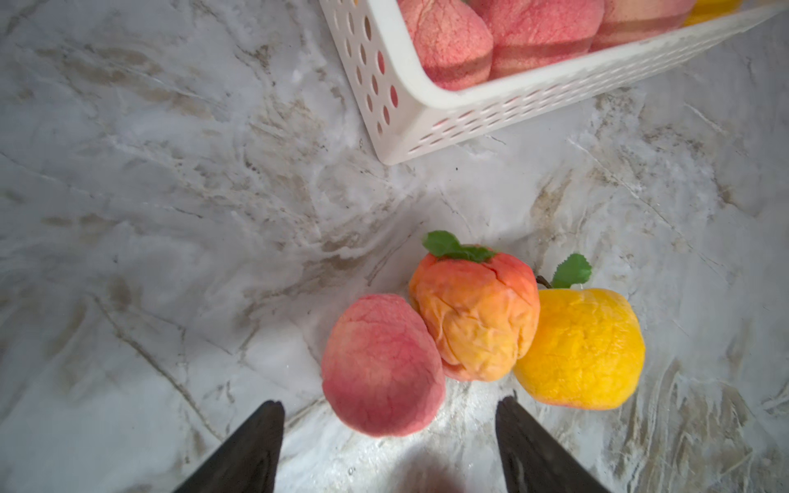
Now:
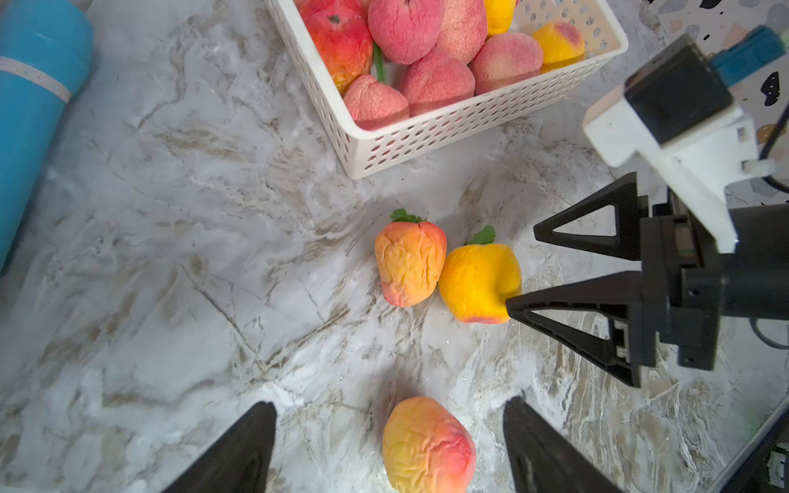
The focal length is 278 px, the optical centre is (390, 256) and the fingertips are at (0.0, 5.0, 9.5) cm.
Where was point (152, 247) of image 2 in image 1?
[37, 261]
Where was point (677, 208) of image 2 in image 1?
out of view
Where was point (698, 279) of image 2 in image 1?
out of view
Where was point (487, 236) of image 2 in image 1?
[580, 271]
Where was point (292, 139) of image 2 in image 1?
[291, 86]
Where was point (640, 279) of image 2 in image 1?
out of view
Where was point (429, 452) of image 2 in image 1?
out of view
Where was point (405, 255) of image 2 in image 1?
[484, 332]
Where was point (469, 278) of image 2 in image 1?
[574, 351]
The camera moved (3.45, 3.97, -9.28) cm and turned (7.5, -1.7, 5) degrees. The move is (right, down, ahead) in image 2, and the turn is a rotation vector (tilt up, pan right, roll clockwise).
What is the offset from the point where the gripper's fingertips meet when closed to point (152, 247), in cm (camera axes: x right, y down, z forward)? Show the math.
Same point in image 1: (37, 261)
Lens distortion: small
Without the rotation = (37, 261) rotated by (-7.5, 1.7, -5) degrees = (55, 327)
Shift in x = 55 - 152 = -97 px
Pixels from centre = 55 - 390 = -335 px
Depth = (focal length * move right - pixels from centre * move ahead) / shift = (278 * 3.45 - (-335) * (-9.28)) / (-97) = (959.1 - 3108.8) / (-97) = -2149.7 / (-97) = 22.2 cm
Right of the camera = (x - centre x) * depth / focal length = (152 - 390) * 22.2 / 278 = -19.0 cm
Down from the camera = (y - centre y) * depth / focal length = (247 - 256) * 22.2 / 278 = -0.7 cm
From the fingertips = (right, down, depth) - fingertips = (-19.0, -0.7, 22.2) - (0.0, 5.0, 9.5) = (-19.0, -5.7, 12.7) cm
If I closed now, would that point be between the fingertips? no
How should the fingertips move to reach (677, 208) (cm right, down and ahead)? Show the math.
Same point in image 1: out of view, so can't triangulate
Estimated depth ~ 17.4 cm
Right of the camera ~ 18.1 cm
Down from the camera ~ -2.9 cm
From the fingertips = (right, down, depth) - fingertips = (18.1, -2.9, 17.4) - (0.0, 5.0, 9.5) = (18.1, -7.9, 7.9) cm
If I closed now, would that point be between the fingertips? no
